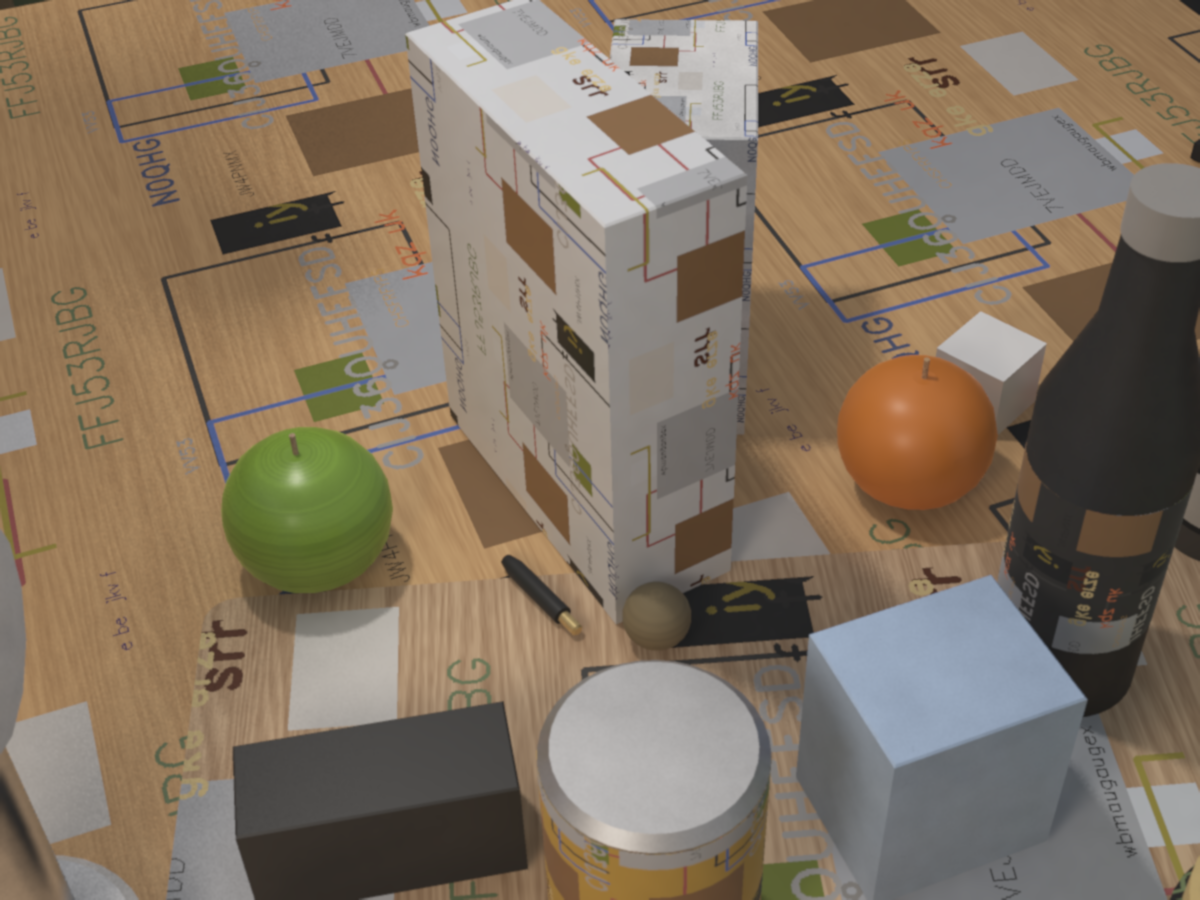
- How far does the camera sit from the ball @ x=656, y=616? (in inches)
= 26.2
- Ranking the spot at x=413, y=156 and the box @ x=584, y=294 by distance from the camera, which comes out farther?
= spot at x=413, y=156
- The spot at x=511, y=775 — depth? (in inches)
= 22.7
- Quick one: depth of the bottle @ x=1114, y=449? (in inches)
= 22.0
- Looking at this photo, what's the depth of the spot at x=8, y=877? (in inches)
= 19.2
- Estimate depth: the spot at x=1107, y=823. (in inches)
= 24.3
